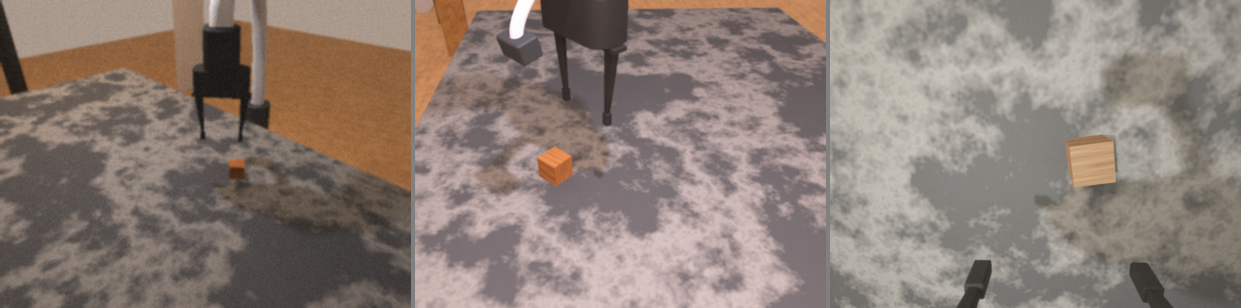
| measured depth of the cube at (1091, 160) (inches) | 7.7 |
| the cube at (1091, 160)–pixel (863, 136) distance (inches) | 8.9 |
| direct distance pixel (838, 78)–pixel (1035, 87) (inches) | 7.4 |
| pixel (1135, 169) distance to camera (inches) | 9.2 |
| pixel (1167, 116) distance from pixel (858, 172) (inches) | 12.5 |
| point-to-point distance pixel (1181, 293)–pixel (1135, 169) (inches) | 6.6 |
